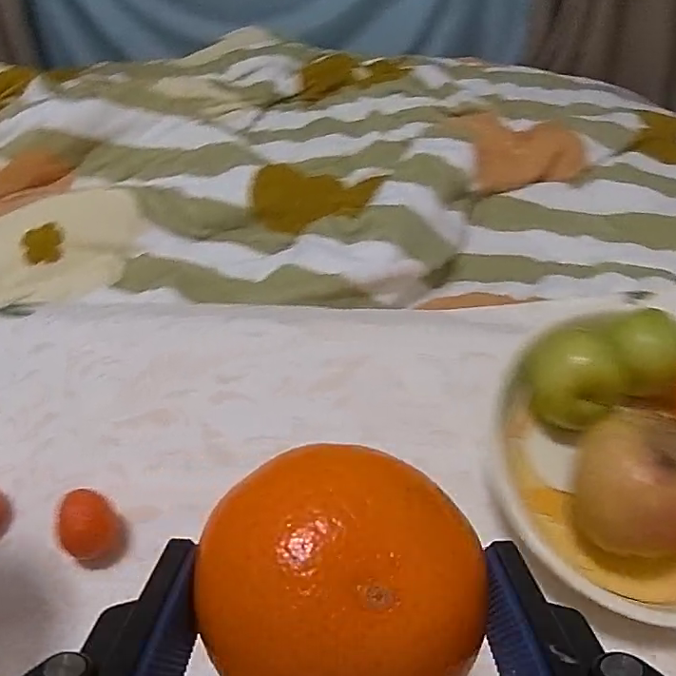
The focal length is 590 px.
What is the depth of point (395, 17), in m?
1.223
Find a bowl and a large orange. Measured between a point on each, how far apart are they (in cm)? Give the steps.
Bowl: at (529, 454), depth ≈ 30.1 cm
Large orange: at (338, 570), depth ≈ 9.2 cm
Gap across the image ≈ 10.2 cm
Depth gap = 30.1 - 9.2 = 20.9 cm
Total distance = sqrt(gap across the image^2 + depth gap^2) = sqrt(10.2^2 + 20.9^2) = 23.3 cm
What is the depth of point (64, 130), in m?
0.789
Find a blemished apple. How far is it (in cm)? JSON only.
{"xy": [576, 377], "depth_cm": 27.9}
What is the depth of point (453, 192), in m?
0.722
